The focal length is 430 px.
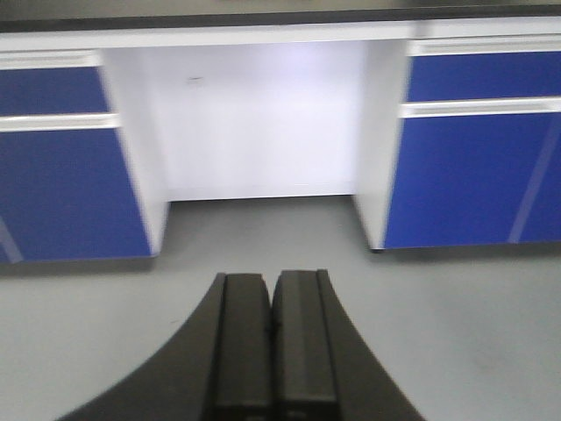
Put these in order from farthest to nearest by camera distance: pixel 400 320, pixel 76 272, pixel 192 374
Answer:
1. pixel 76 272
2. pixel 400 320
3. pixel 192 374

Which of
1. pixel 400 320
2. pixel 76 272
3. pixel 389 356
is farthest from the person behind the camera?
pixel 76 272

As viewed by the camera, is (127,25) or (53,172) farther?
(53,172)

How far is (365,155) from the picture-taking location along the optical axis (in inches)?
52.95

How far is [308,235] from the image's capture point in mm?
1418

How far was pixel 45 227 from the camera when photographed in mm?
1123

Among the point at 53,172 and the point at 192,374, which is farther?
the point at 53,172

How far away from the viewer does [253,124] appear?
4.408 ft

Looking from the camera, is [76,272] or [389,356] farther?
[76,272]

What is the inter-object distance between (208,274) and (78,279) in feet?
1.25

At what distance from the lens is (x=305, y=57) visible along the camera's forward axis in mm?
1224

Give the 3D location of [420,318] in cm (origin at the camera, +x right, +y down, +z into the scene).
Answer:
(39.3, 33.4, 114.7)

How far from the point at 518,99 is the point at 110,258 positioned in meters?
1.11

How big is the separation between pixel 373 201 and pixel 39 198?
90.7 cm

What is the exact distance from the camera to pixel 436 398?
3.185ft

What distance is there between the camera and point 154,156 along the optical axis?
4.182ft

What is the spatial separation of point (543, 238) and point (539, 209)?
0.417 feet

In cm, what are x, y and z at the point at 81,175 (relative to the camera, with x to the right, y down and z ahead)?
(-45.3, -3.9, 103.1)

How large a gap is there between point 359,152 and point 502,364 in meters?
0.70

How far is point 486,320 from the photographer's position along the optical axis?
1.14 metres

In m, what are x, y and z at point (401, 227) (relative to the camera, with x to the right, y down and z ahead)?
(0.367, 0.100, 1.226)

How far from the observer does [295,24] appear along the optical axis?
0.85 metres

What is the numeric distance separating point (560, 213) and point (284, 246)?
79.0 cm
